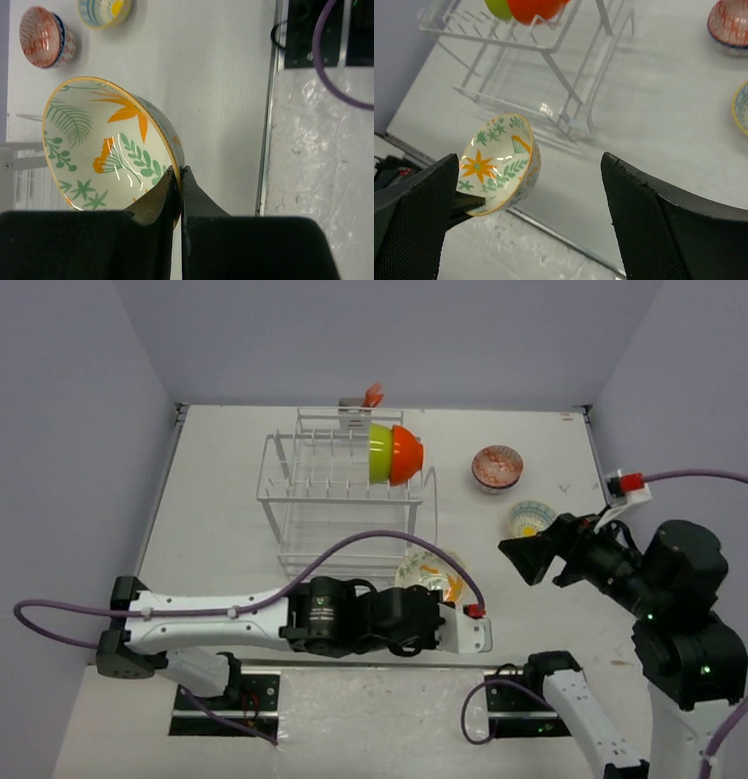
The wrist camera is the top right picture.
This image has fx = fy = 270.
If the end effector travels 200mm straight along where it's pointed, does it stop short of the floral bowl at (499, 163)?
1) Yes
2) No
2)
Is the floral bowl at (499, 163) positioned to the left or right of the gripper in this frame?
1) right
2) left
2)
